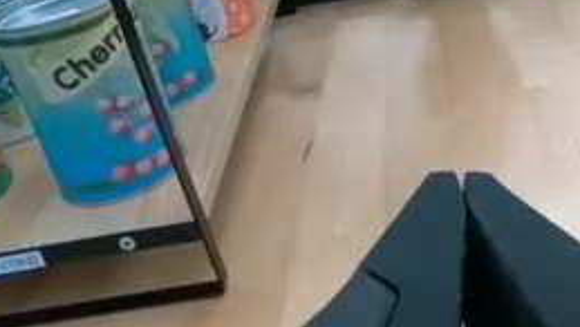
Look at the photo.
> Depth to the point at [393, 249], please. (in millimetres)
77 millimeters
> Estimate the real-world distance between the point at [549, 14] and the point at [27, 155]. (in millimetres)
395 millimeters
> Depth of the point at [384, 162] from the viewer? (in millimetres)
437 millimeters
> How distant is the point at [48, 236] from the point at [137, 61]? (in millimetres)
112 millimeters
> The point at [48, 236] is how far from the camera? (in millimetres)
378 millimeters
